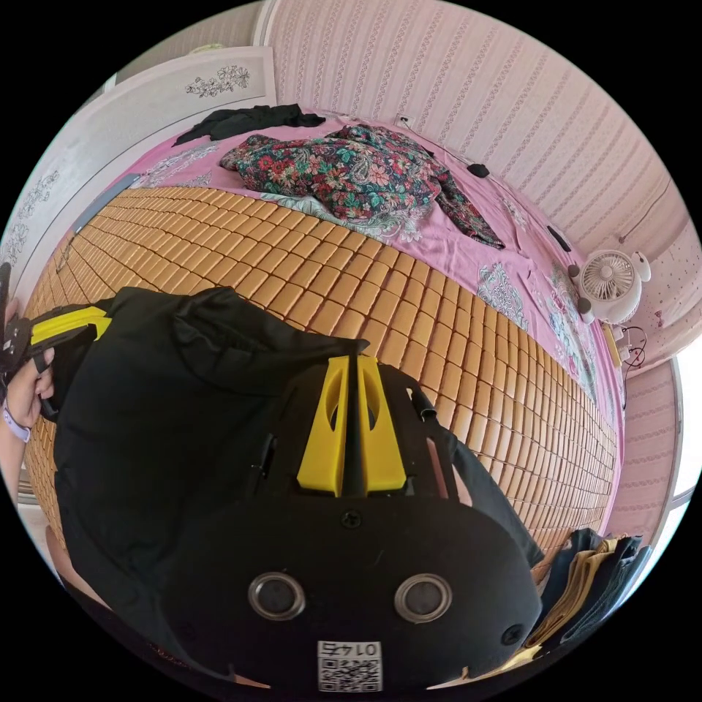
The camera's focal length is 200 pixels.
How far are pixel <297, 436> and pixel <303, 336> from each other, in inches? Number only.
4.0
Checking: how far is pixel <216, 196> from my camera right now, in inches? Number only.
8.6
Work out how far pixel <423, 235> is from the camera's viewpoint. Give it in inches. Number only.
9.8
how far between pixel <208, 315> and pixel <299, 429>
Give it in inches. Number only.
5.5
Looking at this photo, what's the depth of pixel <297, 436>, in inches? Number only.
2.8
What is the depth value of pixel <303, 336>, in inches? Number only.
6.3
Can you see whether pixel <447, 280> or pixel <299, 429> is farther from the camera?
pixel <447, 280>
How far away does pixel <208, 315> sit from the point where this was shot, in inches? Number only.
5.8
